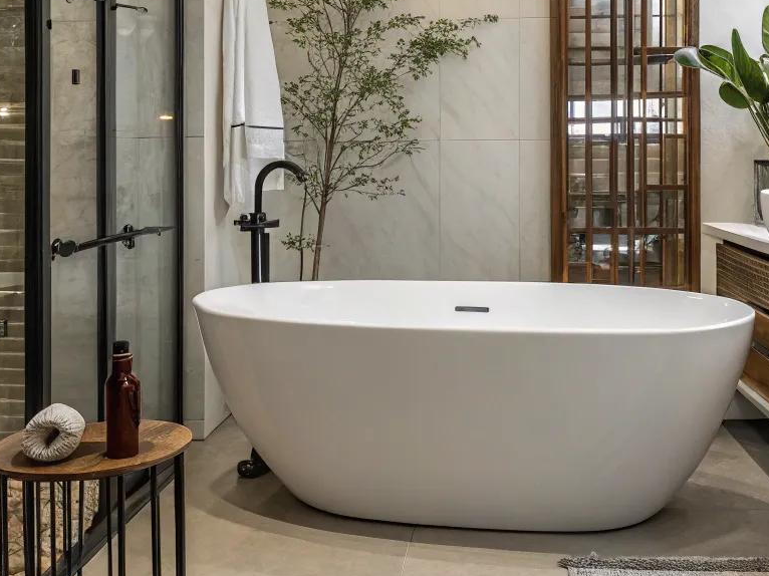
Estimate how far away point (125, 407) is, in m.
1.707
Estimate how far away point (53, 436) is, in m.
1.667
